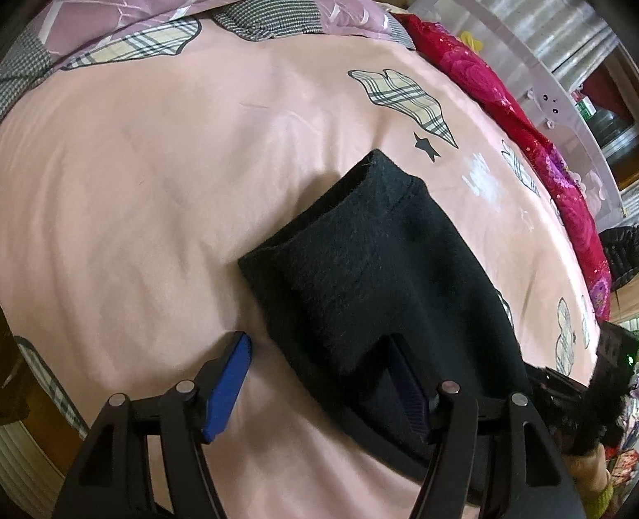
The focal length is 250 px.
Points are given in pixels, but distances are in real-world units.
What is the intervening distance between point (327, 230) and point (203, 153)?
0.107m

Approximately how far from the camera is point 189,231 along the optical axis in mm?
134

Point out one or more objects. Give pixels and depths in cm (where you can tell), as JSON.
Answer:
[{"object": "white rail", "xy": [562, 92]}, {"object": "pink bedsheet", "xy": [158, 191], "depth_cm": 13.3}, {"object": "red floral blanket", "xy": [529, 129]}, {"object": "black pants", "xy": [381, 273], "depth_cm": 13.4}]

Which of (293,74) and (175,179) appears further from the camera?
(293,74)

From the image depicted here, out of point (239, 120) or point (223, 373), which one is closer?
point (223, 373)

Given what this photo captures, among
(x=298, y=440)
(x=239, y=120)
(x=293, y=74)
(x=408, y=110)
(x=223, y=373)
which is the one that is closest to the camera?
(x=223, y=373)

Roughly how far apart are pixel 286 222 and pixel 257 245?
0.026 m

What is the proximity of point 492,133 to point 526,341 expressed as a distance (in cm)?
56.6

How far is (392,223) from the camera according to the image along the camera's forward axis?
0.151 m

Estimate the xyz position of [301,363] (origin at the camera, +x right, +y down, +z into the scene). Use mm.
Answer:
(-9, 55, 127)

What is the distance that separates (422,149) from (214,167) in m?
0.245

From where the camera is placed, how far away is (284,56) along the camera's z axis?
0.810 feet

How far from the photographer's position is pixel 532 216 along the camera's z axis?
1.394ft

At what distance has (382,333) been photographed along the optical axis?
128 millimetres

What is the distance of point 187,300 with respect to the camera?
120mm

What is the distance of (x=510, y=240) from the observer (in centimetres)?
31.1

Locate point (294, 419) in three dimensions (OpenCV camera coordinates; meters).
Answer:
(-0.014, 0.087, 0.119)

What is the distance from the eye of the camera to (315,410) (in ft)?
0.412
